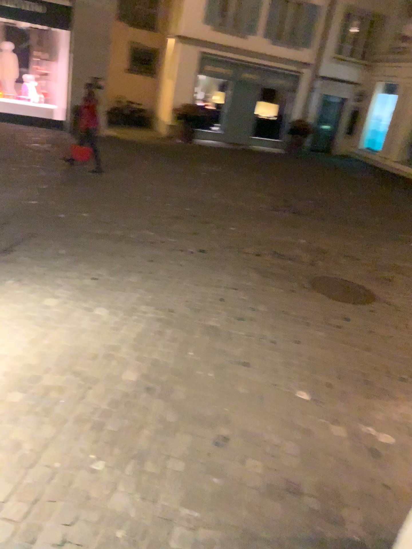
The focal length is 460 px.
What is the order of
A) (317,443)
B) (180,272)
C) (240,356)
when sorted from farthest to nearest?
(180,272), (240,356), (317,443)

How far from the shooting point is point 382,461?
2.57 metres

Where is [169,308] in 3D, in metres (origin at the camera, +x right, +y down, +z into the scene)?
(-0.31, 0.35, 3.97)

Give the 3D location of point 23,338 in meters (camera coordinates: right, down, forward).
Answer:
(-1.24, 0.48, 3.11)

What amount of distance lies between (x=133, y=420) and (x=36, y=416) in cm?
52

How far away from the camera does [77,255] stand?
4.67 m

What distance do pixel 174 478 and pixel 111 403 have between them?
2.08 feet

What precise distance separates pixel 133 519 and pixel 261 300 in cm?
278

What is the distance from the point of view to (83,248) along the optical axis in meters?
4.87

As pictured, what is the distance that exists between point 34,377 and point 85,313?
2.97 feet

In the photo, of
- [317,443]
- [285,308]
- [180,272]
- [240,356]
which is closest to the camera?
[317,443]

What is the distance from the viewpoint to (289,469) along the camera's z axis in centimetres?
241

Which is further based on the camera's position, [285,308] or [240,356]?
[285,308]

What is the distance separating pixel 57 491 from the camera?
2023mm

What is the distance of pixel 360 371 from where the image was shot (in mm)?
3527

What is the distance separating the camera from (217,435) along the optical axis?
2.57 meters

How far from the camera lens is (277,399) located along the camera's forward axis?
299 centimetres

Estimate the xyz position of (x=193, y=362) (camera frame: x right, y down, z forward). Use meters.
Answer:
(-0.09, 0.67, 3.24)

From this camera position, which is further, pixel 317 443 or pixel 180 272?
pixel 180 272

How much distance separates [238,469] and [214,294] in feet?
7.30

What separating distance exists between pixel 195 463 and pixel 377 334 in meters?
2.54

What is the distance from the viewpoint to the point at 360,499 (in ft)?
7.46
